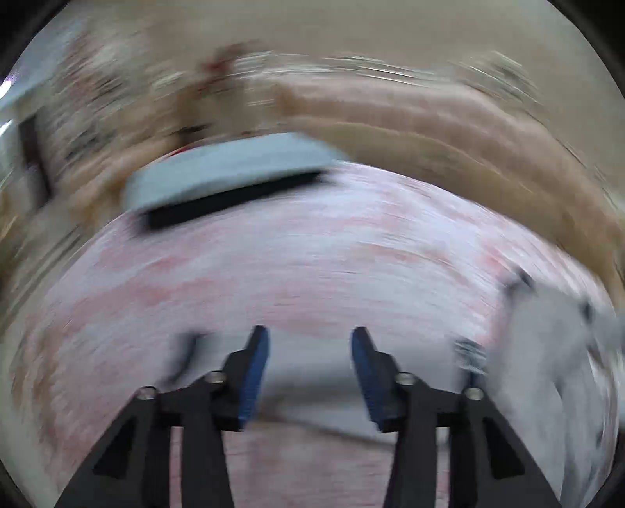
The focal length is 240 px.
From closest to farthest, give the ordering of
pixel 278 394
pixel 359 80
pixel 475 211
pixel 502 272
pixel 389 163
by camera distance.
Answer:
pixel 278 394
pixel 502 272
pixel 475 211
pixel 389 163
pixel 359 80

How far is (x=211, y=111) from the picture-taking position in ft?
3.67

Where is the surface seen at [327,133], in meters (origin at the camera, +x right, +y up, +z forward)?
(0.067, 0.480, 0.746)

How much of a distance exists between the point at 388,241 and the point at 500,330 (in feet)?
0.66

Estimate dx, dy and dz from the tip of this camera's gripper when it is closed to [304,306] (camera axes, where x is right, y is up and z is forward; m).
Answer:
(-0.004, -0.002, 0.112)

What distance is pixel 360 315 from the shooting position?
23.8cm

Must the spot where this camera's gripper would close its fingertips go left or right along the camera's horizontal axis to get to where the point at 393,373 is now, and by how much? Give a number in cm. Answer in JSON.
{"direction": "right", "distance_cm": 3.2}

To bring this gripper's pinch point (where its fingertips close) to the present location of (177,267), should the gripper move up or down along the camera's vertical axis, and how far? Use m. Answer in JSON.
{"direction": "up", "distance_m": 0.038}

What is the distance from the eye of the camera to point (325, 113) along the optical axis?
0.84m

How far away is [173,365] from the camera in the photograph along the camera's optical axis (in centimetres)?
18.4

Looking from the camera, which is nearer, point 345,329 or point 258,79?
point 345,329

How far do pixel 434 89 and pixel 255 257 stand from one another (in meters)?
1.00

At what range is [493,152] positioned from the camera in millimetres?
633

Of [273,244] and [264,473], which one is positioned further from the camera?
[273,244]

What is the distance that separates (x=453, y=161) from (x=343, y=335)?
73.7 centimetres

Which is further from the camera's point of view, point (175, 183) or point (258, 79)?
point (258, 79)

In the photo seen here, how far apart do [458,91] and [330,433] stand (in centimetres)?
114.2

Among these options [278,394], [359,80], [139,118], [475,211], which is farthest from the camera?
[139,118]

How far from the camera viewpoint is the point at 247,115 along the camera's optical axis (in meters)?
1.07

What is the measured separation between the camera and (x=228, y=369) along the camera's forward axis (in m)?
0.08

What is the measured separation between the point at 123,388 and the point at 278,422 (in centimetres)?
15.2

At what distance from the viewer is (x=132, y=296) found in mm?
232

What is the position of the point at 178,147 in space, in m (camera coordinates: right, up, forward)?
(-0.802, 0.756, 1.185)

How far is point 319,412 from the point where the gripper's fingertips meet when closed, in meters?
0.09

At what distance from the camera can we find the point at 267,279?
10.42 inches

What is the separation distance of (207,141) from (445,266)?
1461mm

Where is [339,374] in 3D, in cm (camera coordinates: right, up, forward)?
(2.7, -9.0, 19.4)
